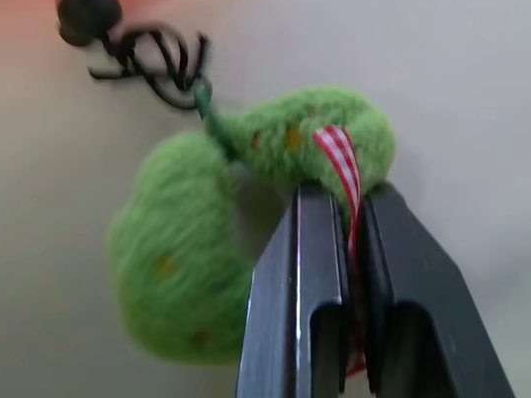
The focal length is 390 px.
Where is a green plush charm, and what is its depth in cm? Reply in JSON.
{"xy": [181, 269], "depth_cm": 7.7}
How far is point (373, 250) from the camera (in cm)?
6.7
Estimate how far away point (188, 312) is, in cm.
7.6
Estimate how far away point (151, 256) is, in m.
0.08
